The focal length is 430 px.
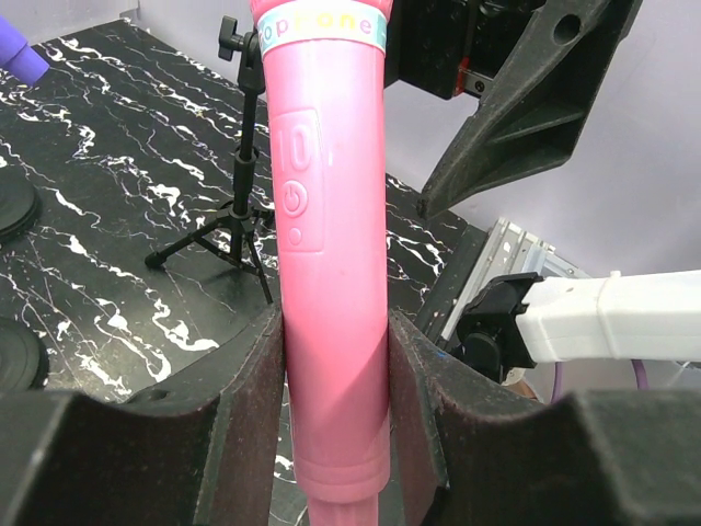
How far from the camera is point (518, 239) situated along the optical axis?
2.181ft

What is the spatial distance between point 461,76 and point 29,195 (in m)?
0.48

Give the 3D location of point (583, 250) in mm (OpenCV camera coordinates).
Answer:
(362, -24, 641)

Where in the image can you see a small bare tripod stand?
[243,164]

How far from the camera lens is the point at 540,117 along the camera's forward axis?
17.6 centimetres

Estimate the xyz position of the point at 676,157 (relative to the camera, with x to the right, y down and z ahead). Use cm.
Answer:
(39.5, -12.9, 50.2)

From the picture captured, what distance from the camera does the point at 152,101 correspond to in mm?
641

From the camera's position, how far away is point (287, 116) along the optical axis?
11.4 cm

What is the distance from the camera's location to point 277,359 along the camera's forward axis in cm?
12.2

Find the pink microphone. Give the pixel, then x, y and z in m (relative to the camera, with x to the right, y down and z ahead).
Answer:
(330, 275), at (-0.003, 0.002, 0.117)

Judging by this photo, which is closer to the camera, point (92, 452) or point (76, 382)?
point (92, 452)

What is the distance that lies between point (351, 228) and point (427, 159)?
1.886 feet

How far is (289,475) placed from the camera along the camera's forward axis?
0.39 metres

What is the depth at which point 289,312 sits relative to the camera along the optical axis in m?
0.13

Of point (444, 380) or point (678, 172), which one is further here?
point (678, 172)

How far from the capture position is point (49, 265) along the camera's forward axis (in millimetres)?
447

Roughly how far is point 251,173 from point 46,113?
38.9 centimetres

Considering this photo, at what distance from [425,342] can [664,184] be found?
578 millimetres

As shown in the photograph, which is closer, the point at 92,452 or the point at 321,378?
the point at 92,452
